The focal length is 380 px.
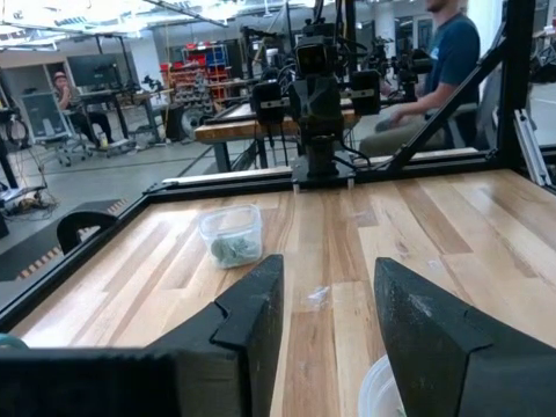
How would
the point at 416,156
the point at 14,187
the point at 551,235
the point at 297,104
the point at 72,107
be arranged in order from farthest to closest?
the point at 72,107
the point at 14,187
the point at 416,156
the point at 297,104
the point at 551,235

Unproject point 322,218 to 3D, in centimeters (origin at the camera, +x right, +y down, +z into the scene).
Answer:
(7.3, 1.6, 60.9)

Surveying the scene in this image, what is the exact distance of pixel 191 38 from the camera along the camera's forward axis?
472.6 centimetres

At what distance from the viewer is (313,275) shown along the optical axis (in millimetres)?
455

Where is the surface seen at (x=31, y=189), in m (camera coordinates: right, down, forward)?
(-2.346, -0.181, 3.702)

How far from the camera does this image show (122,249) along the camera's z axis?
1.996ft

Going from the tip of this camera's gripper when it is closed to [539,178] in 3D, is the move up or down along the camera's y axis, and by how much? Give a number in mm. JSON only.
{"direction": "up", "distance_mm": 71}

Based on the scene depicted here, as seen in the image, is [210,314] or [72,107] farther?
[72,107]

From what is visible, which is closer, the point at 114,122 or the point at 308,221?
the point at 308,221

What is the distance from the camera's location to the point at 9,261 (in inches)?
107.90

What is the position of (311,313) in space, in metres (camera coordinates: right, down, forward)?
(0.034, 0.109, 0.386)

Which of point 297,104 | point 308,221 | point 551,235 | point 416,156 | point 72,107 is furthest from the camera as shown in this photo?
point 72,107

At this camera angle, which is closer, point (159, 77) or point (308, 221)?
point (308, 221)

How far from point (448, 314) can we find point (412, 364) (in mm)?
16

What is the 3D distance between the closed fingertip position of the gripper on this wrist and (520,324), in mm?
306

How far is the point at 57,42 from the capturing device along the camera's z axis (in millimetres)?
4636

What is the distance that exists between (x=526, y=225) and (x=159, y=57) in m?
4.98

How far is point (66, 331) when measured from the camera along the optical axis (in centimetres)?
42.1

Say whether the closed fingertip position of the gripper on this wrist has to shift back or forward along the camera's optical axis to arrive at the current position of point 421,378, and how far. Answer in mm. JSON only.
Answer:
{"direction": "back", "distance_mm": 34}

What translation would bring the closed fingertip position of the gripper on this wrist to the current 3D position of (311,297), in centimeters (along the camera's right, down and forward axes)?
(2.0, 7.8, 30.6)

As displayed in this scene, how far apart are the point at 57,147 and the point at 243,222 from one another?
5.21 m

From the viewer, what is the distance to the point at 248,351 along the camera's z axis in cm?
6.2

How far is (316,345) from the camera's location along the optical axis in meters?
0.34

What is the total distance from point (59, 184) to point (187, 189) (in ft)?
13.25

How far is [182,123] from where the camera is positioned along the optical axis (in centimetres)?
487.2

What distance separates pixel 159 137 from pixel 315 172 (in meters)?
4.77

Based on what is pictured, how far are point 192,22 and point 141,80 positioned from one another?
96.5cm
